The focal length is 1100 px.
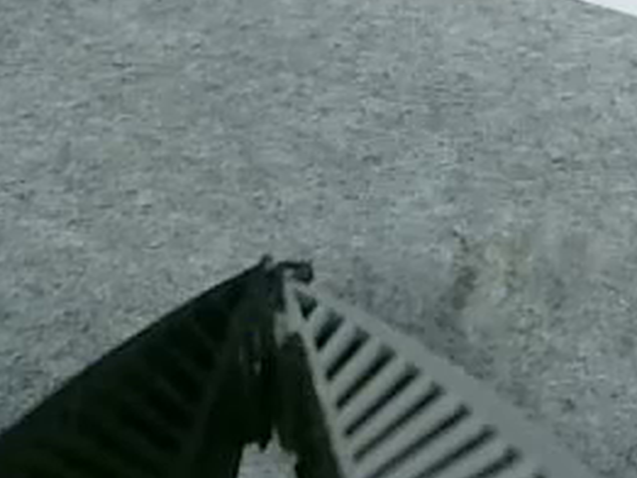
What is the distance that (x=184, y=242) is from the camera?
35.5cm

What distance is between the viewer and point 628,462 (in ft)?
1.003

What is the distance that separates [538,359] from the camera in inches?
12.98

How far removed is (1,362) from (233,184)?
0.332ft

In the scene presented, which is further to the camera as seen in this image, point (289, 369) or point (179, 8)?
point (179, 8)

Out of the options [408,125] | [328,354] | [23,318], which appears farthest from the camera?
[408,125]

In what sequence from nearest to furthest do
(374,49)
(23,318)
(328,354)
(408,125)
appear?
(328,354) → (23,318) → (408,125) → (374,49)

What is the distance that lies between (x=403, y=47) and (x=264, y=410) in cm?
34.4

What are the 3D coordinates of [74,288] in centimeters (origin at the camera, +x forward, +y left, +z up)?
(33.8, 7.4, -1.5)

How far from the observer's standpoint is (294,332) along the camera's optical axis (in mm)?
121

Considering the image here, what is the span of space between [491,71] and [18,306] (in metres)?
0.213

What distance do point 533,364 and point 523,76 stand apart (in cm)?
15.3

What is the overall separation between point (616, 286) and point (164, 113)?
0.565 feet

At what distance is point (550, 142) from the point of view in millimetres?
409

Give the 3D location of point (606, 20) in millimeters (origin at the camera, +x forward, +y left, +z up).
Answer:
(478, -128, 96)

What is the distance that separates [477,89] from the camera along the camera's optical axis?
43.3 cm

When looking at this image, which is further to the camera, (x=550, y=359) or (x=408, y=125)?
(x=408, y=125)

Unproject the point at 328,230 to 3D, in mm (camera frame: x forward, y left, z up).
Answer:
(365, -3, 3)

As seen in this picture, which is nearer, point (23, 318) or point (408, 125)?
point (23, 318)

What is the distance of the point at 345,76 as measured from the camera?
432 millimetres

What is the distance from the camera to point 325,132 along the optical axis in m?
0.404

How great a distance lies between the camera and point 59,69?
42.2 cm

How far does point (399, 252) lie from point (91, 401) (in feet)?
0.837
